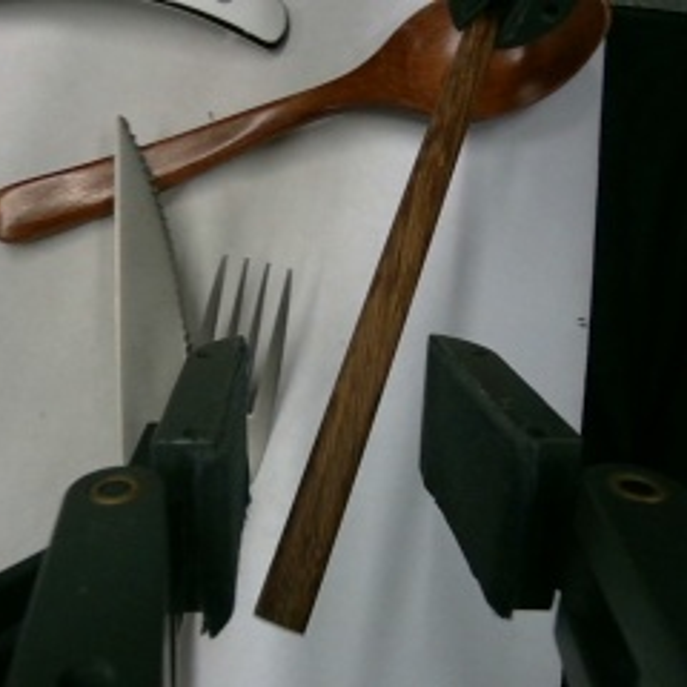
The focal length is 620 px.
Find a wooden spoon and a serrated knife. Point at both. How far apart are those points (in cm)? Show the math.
Wooden spoon: pixel (296, 115), depth ≈ 17.2 cm
Serrated knife: pixel (147, 287), depth ≈ 15.6 cm
Gap across the image ≈ 6.2 cm
Depth gap = 17.2 - 15.6 = 1.6 cm
Straight-line distance = √(gap across the image² + depth gap²) = √(6.2² + 1.6²) = 6.4 cm
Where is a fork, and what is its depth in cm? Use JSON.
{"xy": [276, 353], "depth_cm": 16.9}
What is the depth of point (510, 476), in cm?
7.3
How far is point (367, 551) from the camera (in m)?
0.159
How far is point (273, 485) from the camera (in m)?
0.162
